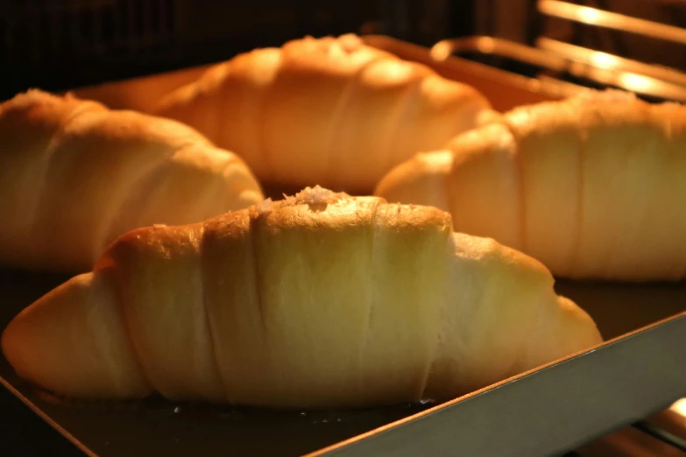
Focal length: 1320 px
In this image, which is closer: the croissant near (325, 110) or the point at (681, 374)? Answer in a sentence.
The point at (681, 374) is nearer the lens.

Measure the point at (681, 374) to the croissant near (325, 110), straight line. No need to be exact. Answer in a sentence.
They're about 179 mm apart.

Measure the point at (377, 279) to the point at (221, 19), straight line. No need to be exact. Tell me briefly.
About 195 mm apart.

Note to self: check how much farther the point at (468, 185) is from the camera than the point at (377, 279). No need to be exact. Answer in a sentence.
It's 66 mm farther away.

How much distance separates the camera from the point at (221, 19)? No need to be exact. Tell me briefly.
Estimated at 538 mm.

